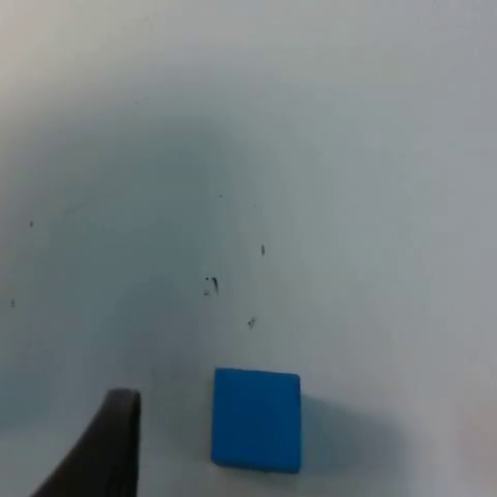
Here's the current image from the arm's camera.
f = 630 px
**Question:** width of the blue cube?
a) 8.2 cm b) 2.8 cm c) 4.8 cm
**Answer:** c

